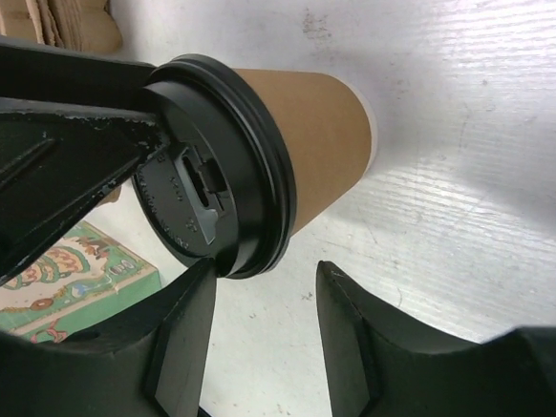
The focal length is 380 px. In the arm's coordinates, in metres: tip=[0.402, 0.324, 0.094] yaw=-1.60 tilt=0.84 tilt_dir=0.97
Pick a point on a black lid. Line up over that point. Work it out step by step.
Black lid: at (218, 197)
Going straight down, the gripper lands at: (264, 267)
Error right in the image ~ -0.006 m
Error up in the image ~ 0.033 m
Image right, in the arm's axes = (cos(yaw), sin(yaw)) = (cos(-1.60), sin(-1.60)) = (-0.029, -1.000)
Image up, in the arm's axes = (-sin(yaw), cos(yaw)) = (1.000, -0.029)
Move = error right * image right + error up * image up = -0.006 * (-0.029, -1.000) + 0.033 * (1.000, -0.029) = (0.033, 0.005) m
Goal = tip + move = (0.402, 0.324) + (0.033, 0.005) = (0.435, 0.329) m
Distance to move = sqrt(0.033**2 + 0.005**2) = 0.033 m
Lined up before the move (within 0.02 m)? 0.033 >= 0.02, so no
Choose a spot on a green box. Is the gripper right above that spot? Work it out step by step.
Green box: at (88, 278)
Going straight down, the gripper lands at: (264, 267)
Error right in the image ~ -0.297 m
Error up in the image ~ -0.159 m
Image right, in the arm's axes = (cos(yaw), sin(yaw)) = (cos(-1.60), sin(-1.60)) = (-0.029, -1.000)
Image up, in the arm's axes = (-sin(yaw), cos(yaw)) = (1.000, -0.029)
Move = error right * image right + error up * image up = -0.297 * (-0.029, -1.000) + (-0.159) * (1.000, -0.029) = (-0.150, 0.302) m
Goal = tip + move = (0.402, 0.324) + (-0.150, 0.302) = (0.252, 0.626) m
Distance to move = sqrt((-0.150)**2 + 0.302**2) = 0.337 m
Lined up (within 0.02 m)? 0.337 >= 0.02, so no
